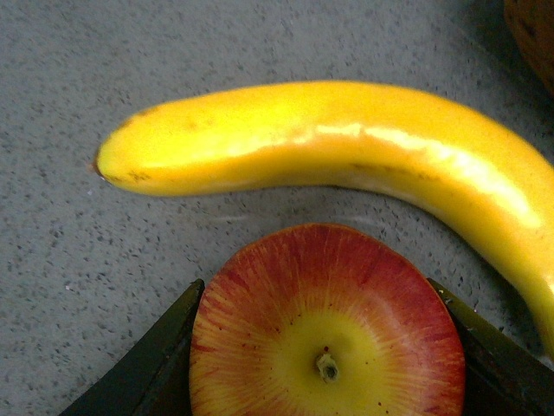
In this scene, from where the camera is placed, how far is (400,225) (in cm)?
14.2

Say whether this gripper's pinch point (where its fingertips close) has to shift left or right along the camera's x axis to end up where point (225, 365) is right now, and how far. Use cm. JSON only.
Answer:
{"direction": "left", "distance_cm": 1.9}

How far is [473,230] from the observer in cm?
11.5

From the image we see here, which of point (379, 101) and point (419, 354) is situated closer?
point (419, 354)

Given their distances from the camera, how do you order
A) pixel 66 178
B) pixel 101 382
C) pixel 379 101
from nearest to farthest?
pixel 101 382 → pixel 379 101 → pixel 66 178

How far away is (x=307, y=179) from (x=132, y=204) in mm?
78

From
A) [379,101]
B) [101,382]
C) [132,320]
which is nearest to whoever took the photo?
[101,382]

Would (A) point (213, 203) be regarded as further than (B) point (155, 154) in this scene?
Yes

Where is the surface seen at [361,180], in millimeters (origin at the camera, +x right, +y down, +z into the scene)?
(31, -12, 125)

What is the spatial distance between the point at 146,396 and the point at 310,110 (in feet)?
0.301

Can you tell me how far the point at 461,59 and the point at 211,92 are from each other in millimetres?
127

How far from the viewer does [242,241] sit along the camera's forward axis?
0.470 ft

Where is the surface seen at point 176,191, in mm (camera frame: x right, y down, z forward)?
(-37, -8, 127)

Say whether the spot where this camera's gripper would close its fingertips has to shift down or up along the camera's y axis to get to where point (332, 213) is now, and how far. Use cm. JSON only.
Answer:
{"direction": "up", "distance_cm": 2.1}

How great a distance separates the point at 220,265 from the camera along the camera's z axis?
140 mm

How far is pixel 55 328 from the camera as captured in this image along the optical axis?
0.132 meters

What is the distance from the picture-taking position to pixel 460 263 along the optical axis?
0.442 ft

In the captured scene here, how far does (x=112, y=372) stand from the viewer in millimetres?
64

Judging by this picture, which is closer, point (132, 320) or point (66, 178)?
point (132, 320)

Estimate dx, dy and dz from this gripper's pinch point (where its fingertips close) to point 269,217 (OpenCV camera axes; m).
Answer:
(-0.012, -0.019, 0.045)

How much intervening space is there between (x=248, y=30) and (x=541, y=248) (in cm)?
16.6

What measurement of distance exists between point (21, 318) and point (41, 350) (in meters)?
0.016

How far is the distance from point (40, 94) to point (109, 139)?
0.262 ft

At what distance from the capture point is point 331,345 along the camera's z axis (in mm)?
70

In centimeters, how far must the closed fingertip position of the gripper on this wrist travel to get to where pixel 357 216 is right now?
5.3

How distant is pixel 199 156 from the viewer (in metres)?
0.118

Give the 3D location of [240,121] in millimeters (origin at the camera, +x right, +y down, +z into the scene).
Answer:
(-12, -31, 117)
